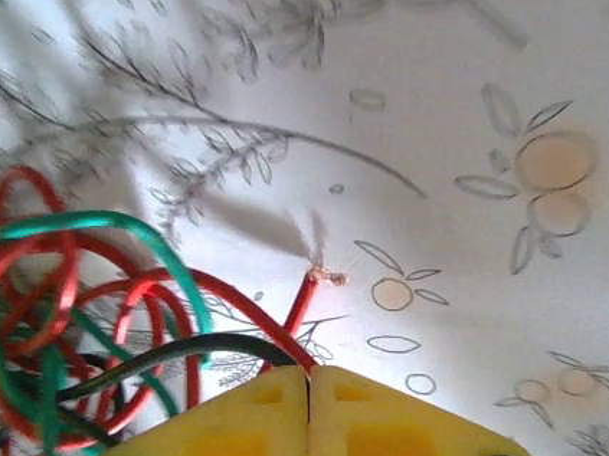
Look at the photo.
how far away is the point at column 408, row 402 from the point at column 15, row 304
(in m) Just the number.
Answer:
0.12
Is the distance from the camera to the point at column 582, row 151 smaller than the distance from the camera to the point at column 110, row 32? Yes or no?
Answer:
yes
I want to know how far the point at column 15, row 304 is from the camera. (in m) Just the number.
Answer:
0.15
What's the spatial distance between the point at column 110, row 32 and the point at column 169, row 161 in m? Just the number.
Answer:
0.03
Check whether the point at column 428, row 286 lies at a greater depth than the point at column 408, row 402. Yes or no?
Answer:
yes
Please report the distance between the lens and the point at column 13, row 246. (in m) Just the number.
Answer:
0.13
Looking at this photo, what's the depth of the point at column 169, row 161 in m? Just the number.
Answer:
0.13
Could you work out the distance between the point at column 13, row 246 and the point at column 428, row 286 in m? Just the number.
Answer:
0.10
